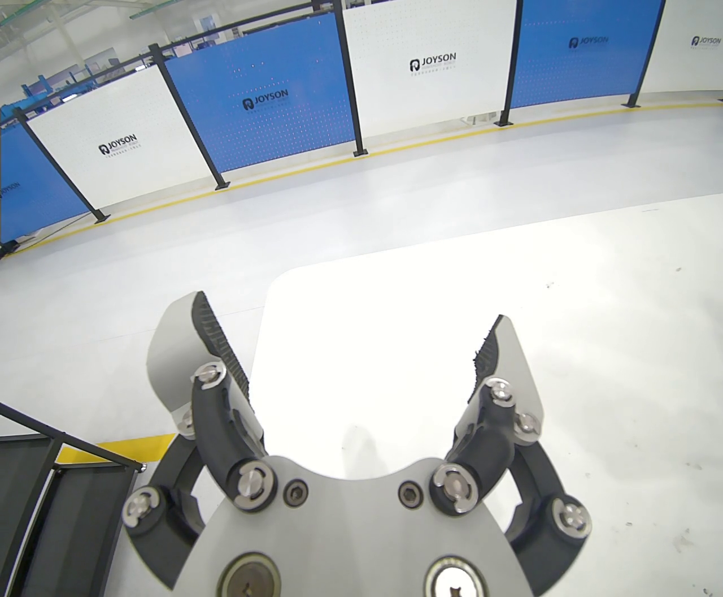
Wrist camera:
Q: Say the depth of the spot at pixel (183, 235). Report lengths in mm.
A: 2156
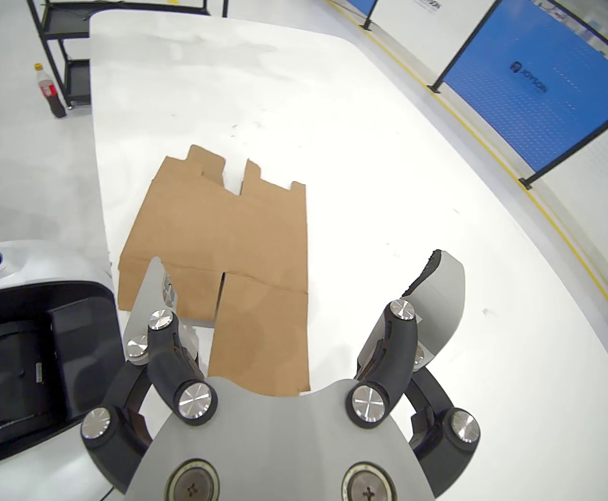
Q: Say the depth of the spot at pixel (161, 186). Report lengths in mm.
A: 213
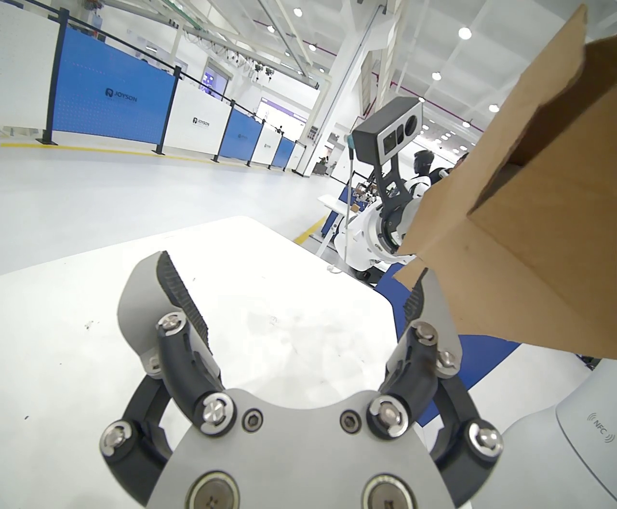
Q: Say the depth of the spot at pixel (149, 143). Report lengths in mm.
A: 3226
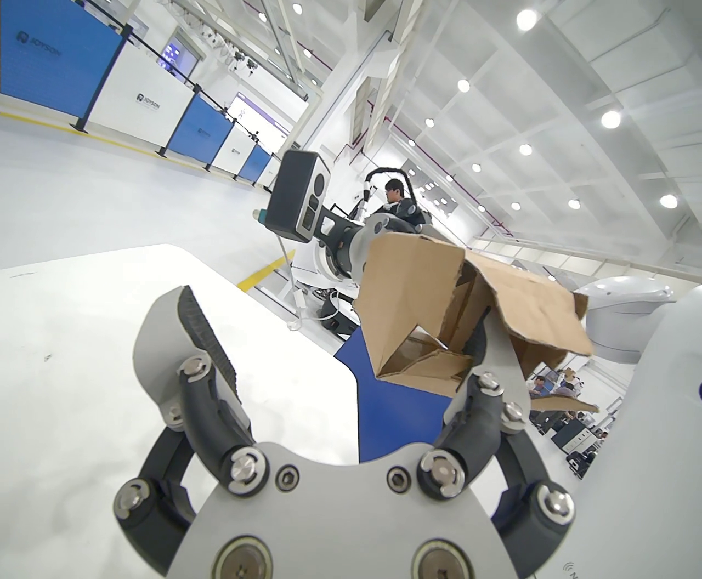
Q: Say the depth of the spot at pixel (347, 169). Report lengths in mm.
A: 6827
